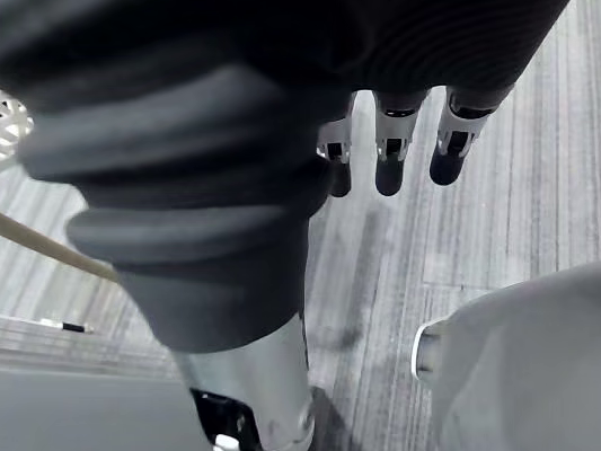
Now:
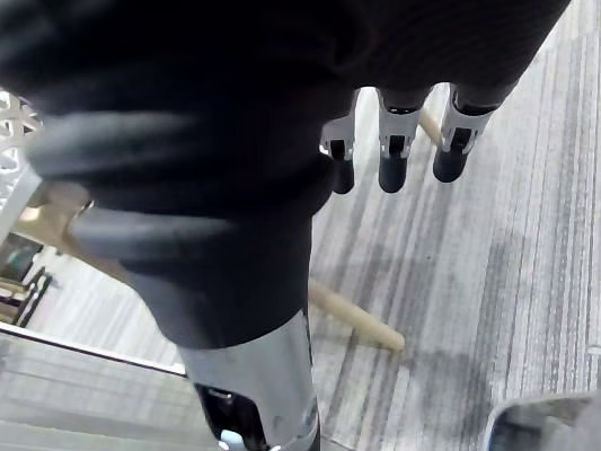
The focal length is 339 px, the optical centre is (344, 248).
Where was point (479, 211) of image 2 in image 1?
[360, 190]
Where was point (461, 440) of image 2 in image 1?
[341, 351]
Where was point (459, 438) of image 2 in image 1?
[339, 349]
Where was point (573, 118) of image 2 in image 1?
[426, 129]
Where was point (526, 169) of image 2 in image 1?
hidden
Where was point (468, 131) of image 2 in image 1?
on the gripper
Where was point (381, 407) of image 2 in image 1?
hidden
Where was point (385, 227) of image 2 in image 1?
hidden
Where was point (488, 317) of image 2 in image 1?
[362, 268]
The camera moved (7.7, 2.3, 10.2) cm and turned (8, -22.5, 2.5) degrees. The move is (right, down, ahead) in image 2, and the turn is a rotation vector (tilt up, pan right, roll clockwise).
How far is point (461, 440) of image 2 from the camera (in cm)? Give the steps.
In image 1: (341, 351)
Lens distortion: small
Corrected for the turn = (341, 351) rotated by (-8, 22.5, -2.5) degrees = (492, 414)
Shift in x = 492 - 461 = 31 px
Pixels from centre = 492 - 344 = 148 px
Depth = (focal length * move right - pixels from centre * move ahead) / shift = (339 * 7.7 - 148 * 10.2) / 31 = (2610.3 - 1509.6) / 31 = 1100.7 / 31 = 35.5 cm
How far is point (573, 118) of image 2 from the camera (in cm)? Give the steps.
In image 1: (426, 129)
Lens distortion: small
Corrected for the turn = (426, 129) rotated by (-8, 22.5, -2.5) degrees = (578, 156)
Shift in y = 156 - 118 = 38 px
Pixels from centre = 156 - 248 = -92 px
Depth = (focal length * move down - pixels from centre * move ahead) / shift = (339 * 2.3 - (-92) * 10.2) / 38 = (779.7 - (-938.4)) / 38 = 1718.1 / 38 = 45.2 cm
